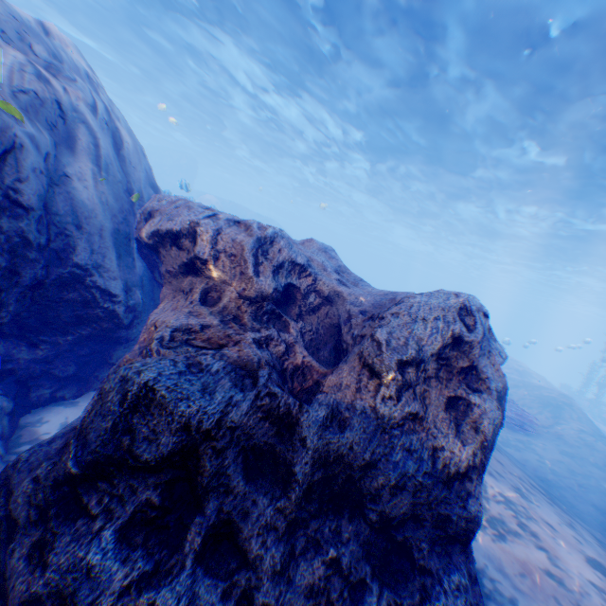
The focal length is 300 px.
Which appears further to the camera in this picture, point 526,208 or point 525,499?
point 526,208

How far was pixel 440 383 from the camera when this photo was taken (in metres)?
3.12

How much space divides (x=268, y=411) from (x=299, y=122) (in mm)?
25161

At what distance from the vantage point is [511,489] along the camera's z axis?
17.1 ft

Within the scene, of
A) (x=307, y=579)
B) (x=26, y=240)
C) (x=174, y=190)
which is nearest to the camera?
(x=307, y=579)

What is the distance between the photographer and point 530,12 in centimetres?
918

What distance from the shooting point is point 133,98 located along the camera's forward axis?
110 feet

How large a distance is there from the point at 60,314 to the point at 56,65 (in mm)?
4155

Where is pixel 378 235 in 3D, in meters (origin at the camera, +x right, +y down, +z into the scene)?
(14.58, -13.11, 58.69)

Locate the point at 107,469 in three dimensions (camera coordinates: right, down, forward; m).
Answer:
(-1.38, 1.17, 2.13)

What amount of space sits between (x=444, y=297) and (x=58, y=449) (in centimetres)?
394

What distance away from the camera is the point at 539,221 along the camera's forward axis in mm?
23609

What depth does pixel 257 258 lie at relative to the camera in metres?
3.76

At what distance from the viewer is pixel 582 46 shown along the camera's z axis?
31.4ft

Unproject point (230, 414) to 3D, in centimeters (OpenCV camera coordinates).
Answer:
(-54, 83, 225)

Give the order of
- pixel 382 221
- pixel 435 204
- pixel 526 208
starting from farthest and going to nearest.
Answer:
pixel 382 221 > pixel 435 204 > pixel 526 208

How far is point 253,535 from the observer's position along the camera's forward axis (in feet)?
7.34

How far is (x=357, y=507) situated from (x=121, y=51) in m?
32.3

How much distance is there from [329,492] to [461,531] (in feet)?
3.88

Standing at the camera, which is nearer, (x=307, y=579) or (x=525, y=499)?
(x=307, y=579)

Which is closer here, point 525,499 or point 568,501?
point 525,499

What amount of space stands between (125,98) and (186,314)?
142 ft

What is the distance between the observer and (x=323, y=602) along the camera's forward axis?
2.28 m
